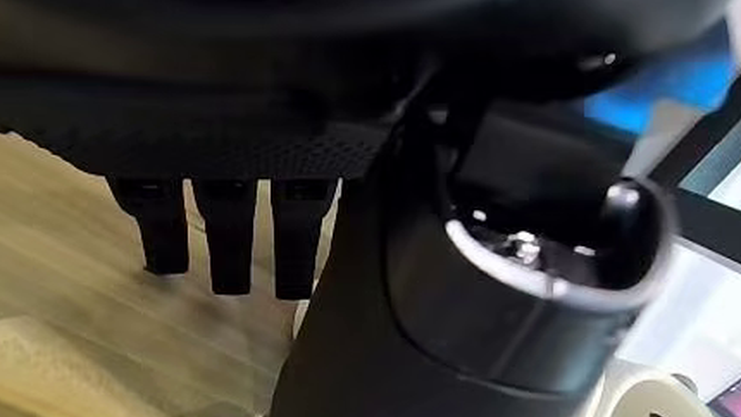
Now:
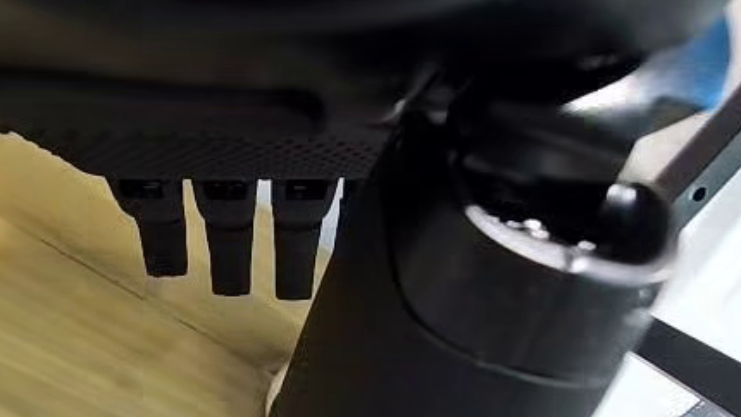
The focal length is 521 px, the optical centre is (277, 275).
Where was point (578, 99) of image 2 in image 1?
moved
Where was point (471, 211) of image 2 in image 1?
moved
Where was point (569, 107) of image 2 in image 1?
moved
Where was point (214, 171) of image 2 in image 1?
on the gripper
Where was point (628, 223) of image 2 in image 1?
on the gripper
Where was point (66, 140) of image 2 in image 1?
on the gripper
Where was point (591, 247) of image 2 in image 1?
on the gripper
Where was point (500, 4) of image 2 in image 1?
on the gripper
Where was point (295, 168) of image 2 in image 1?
on the gripper
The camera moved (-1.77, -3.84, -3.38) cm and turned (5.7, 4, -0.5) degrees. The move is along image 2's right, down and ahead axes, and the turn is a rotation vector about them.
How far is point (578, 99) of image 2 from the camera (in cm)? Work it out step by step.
In image 1: it moved, so can't triangulate
Depth ≈ 5.7 cm
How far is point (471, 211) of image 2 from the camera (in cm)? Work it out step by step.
In image 1: it moved, so can't triangulate
Depth ≈ 5.8 cm
